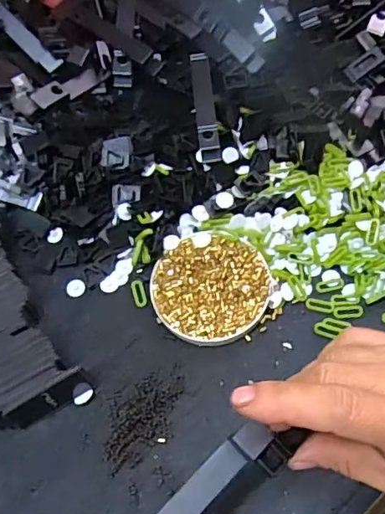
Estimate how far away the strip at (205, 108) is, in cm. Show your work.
Opposite edges: (199, 53), (212, 163)
Actual span ≈ 8.1 cm
Span in the image = sqrt((212 - 199)^2 + (163 - 53)^2) = 111 px
Focal length ≈ 520 px
Distance from the camera = focal length * actual span / span in the image = 520 * 8.1 / 111 = 37.9 cm
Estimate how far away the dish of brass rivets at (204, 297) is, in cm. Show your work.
Opposite edges: (149, 290), (273, 290)
Actual span ≈ 8.1 cm
Span in the image = 273 - 149 = 124 px
Distance from the camera = focal length * actual span / span in the image = 520 * 8.1 / 124 = 34.0 cm
